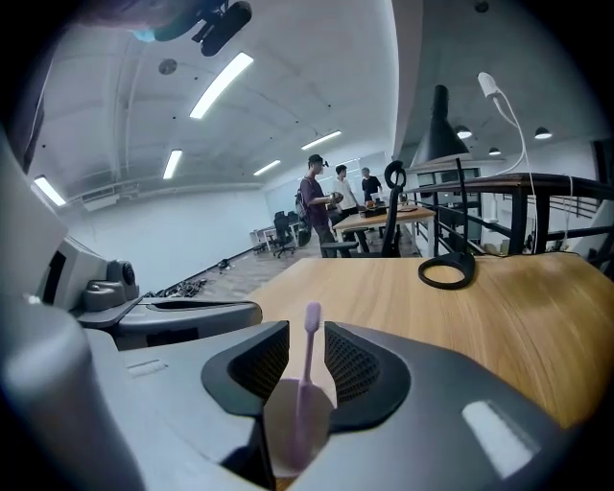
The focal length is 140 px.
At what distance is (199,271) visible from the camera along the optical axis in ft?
12.632

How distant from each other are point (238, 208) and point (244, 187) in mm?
938

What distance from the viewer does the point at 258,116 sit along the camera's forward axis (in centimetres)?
260.1

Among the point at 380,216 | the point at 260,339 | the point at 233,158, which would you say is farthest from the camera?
the point at 233,158

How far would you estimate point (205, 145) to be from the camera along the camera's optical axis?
288.7 centimetres

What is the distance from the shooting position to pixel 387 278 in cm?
37.3

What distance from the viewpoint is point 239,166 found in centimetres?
462.4

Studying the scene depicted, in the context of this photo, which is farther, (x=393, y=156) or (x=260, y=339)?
(x=393, y=156)

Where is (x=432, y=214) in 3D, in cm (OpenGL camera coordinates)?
(108.6, 29.1, -102.5)

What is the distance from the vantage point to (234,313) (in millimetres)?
100

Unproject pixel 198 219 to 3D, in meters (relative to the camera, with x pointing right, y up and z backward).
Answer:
(-3.474, 0.904, -3.928)

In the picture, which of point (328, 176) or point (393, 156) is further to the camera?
point (328, 176)

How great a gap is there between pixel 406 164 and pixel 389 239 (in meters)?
5.541

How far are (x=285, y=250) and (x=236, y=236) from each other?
2153 millimetres

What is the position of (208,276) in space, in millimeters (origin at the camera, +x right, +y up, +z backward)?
(-2809, -826, -3618)

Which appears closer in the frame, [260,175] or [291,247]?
[291,247]

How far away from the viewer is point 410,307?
0.817ft

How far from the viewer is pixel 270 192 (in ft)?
18.440

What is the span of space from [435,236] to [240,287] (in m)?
3.057

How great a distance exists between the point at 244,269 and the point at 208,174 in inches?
129.98

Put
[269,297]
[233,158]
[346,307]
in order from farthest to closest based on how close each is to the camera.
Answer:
[233,158], [269,297], [346,307]

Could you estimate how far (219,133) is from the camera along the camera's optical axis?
8.802 feet

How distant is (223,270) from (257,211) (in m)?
2.871
